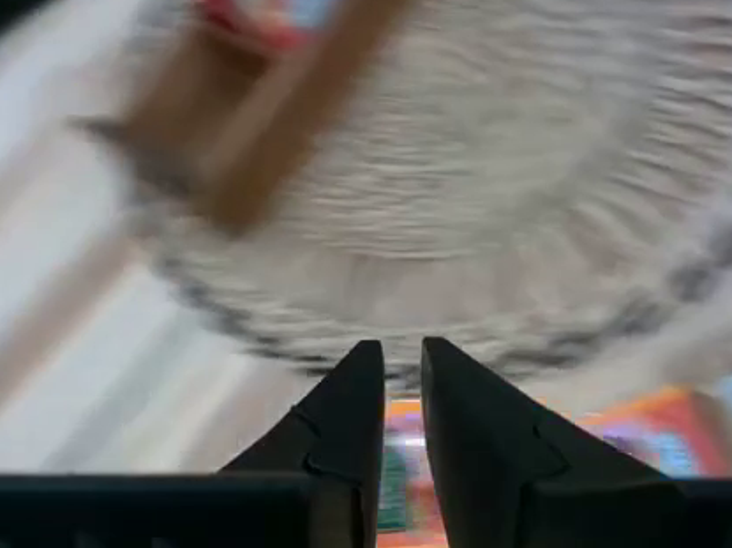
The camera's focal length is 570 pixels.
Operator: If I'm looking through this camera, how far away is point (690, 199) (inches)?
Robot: 10.5 inches.
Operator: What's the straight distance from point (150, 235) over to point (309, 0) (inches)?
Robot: 6.0 inches.
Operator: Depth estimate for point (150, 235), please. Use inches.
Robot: 12.6 inches.
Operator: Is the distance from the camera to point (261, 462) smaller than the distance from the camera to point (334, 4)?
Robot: Yes.
